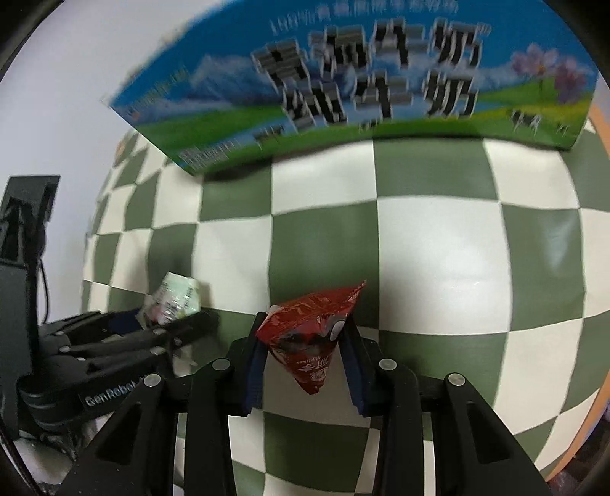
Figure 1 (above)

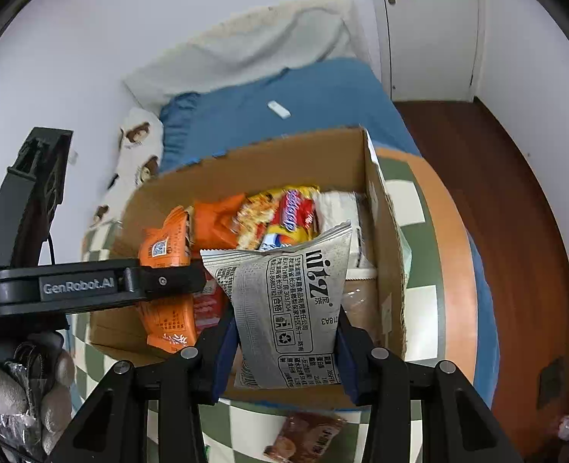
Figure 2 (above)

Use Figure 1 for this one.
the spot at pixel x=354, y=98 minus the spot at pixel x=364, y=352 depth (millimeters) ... 37
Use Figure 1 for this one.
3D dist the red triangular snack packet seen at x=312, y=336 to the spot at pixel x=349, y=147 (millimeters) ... 140
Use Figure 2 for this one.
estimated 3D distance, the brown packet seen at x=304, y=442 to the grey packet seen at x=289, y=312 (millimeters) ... 228
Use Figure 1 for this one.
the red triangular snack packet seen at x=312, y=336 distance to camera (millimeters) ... 91
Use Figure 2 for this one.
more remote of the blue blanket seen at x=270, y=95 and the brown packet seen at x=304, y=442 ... blue blanket
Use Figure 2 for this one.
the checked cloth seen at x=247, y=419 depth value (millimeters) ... 221
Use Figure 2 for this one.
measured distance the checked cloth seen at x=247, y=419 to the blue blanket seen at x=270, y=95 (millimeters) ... 1283
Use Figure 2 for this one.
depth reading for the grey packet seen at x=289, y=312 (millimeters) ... 89
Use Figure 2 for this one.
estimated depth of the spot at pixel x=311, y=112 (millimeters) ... 932
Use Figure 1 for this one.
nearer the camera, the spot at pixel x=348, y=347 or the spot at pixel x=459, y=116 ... spot at pixel x=348, y=347
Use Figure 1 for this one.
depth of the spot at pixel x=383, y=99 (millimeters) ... 116
